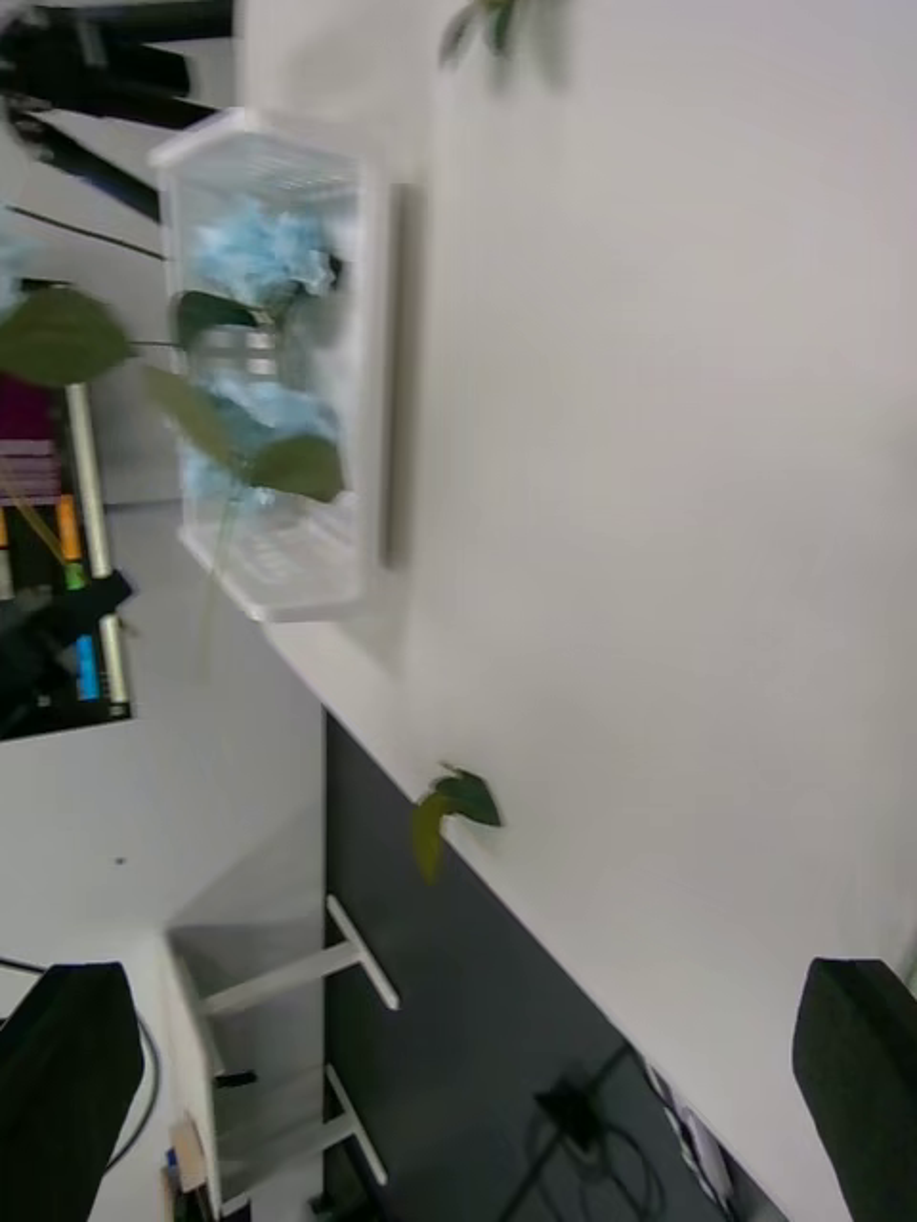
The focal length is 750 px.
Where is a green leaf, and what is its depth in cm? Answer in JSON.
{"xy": [316, 468], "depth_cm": 69.1}
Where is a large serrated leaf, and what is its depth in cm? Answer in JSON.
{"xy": [191, 413], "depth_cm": 66.8}
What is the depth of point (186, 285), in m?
0.71
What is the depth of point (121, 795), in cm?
250.4
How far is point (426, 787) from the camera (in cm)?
66.5
